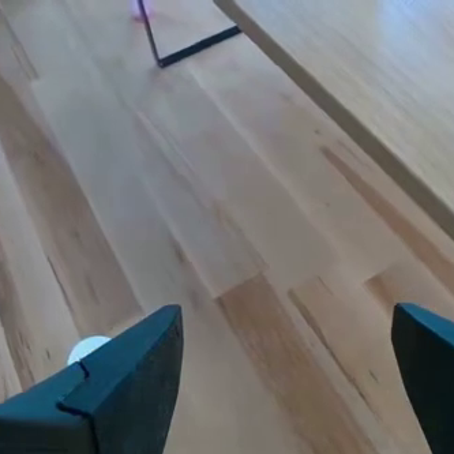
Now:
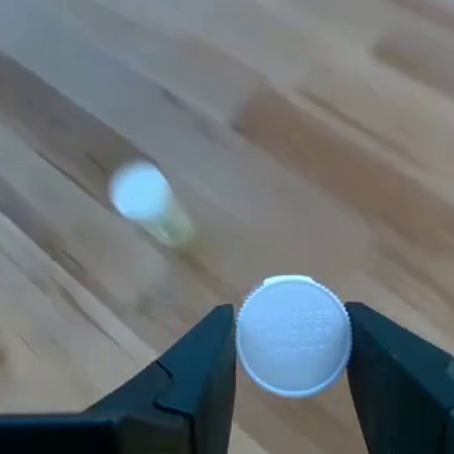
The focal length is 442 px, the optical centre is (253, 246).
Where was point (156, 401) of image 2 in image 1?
on the gripper
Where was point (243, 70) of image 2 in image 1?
[252, 255]
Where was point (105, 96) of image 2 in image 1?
[127, 230]
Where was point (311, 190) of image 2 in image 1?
[265, 399]
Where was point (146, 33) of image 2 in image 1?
[185, 187]
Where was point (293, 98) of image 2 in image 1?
[284, 301]
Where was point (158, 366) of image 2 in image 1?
on the gripper
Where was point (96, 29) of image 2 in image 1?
[146, 166]
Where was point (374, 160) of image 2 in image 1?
[333, 393]
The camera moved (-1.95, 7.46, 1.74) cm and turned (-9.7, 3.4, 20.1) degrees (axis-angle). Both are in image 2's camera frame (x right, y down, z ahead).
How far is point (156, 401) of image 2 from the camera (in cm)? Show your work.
Same point in image 1: it moves with the camera, so can't triangulate
Depth by eye: about 6.0 cm
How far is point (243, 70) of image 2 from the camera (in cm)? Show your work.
Same point in image 1: (252, 255)
Lens distortion: small
Corrected for the turn = (252, 255) rotated by (9.7, -3.4, -20.1) degrees = (216, 186)
Parallax in y = 186 - 70 = 116 px
Pixels from centre = 186 - 246 = -60 px
Depth = (focal length * move down - pixels from centre * move ahead) / parallax = (442 * 7.46 - (-60) * 1.74) / 116 = (3297.32 - (-104.4)) / 116 = 3401.72 / 116 = 29.3 cm
